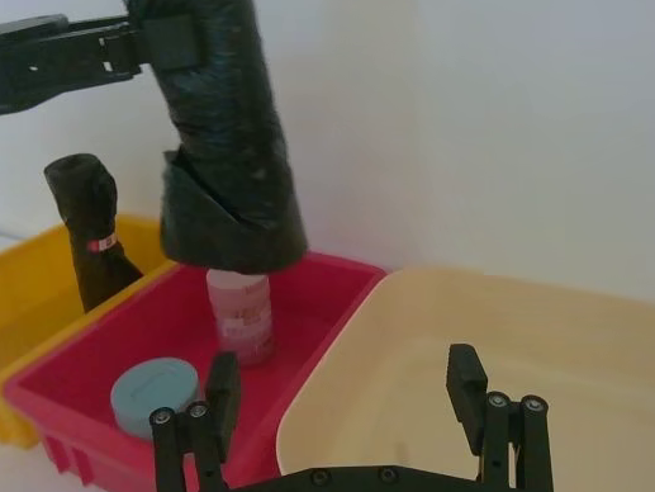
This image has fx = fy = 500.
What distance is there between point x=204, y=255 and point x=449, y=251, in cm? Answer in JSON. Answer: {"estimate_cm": 23.8}
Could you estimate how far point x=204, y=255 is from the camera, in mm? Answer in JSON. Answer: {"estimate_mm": 251}
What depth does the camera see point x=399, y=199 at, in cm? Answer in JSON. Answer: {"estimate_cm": 42.1}
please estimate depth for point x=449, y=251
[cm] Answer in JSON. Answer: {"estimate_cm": 42.3}
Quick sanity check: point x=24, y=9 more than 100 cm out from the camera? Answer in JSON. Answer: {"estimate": false}
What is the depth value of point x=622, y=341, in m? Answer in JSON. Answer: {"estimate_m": 0.381}
